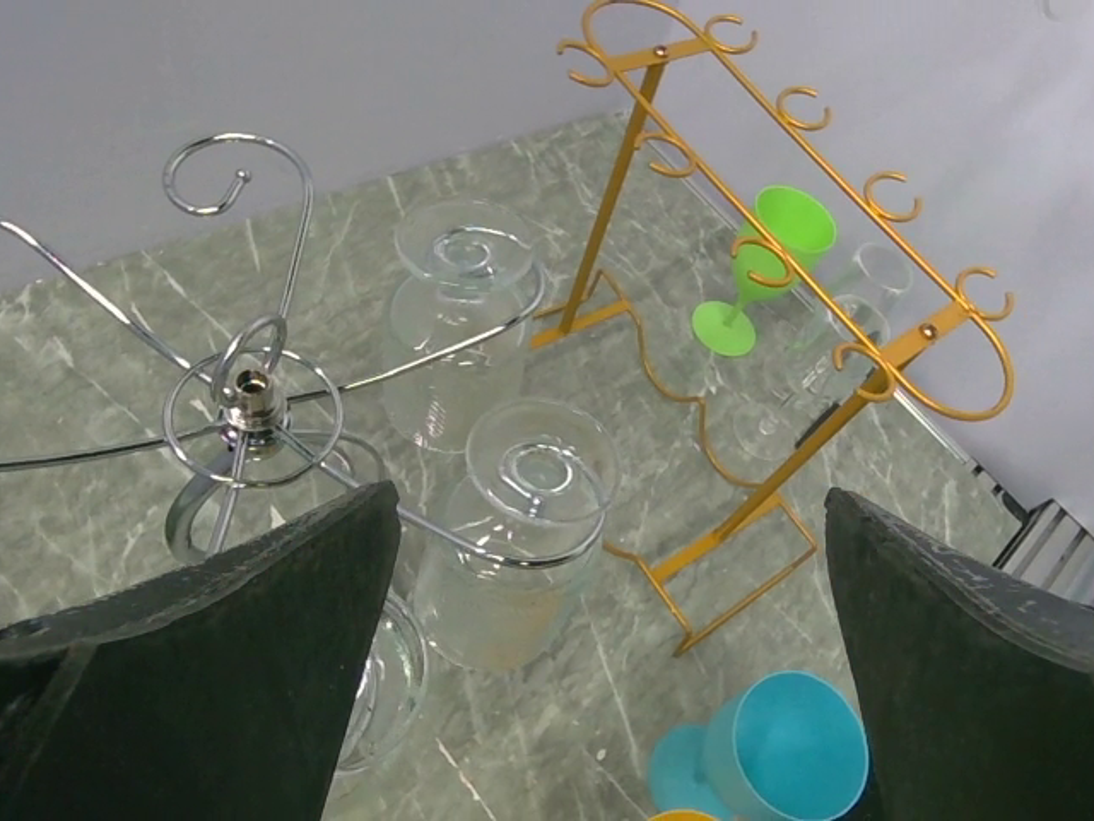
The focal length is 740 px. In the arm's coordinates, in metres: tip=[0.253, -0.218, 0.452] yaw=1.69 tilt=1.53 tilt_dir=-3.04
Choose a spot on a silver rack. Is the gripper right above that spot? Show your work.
Silver rack: pixel (245, 402)
Going straight down, the gripper lands at: (421, 813)
Offset right in the picture ≈ -0.099 m
Offset up in the picture ≈ 0.071 m
Picture right, in the arm's axes = (cos(yaw), sin(yaw)) = (cos(1.69), sin(1.69)) = (-0.119, 0.993)
Picture up, in the arm's axes = (-sin(yaw), cos(yaw)) = (-0.993, -0.119)
Move = offset right · picture right + offset up · picture up = -0.099 · (-0.119, 0.993) + 0.071 · (-0.993, -0.119) = (-0.059, -0.107) m
New position = tip + move = (0.253, -0.218) + (-0.059, -0.107) = (0.194, -0.325) m
Distance to move = √((-0.059)² + (-0.107)²) = 0.122 m
Lined up (within 0.02 m)? 0.122 ≥ 0.02, so no
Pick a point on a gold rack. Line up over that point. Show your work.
Gold rack: pixel (648, 60)
Going straight down, the gripper lands at: (421, 813)
Offset right in the picture ≈ 0.036 m
Offset up in the picture ≈ 0.353 m
Picture right, in the arm's axes = (cos(yaw), sin(yaw)) = (cos(1.69), sin(1.69)) = (-0.119, 0.993)
Picture up, in the arm's axes = (-sin(yaw), cos(yaw)) = (-0.993, -0.119)
Move = offset right · picture right + offset up · picture up = 0.036 · (-0.119, 0.993) + 0.353 · (-0.993, -0.119) = (-0.355, -0.006) m
New position = tip + move = (0.253, -0.218) + (-0.355, -0.006) = (-0.102, -0.224) m
Distance to move = √((-0.355)² + (-0.006)²) = 0.355 m
Lined up already (within 0.02 m)? 0.355 ≥ 0.02, so no
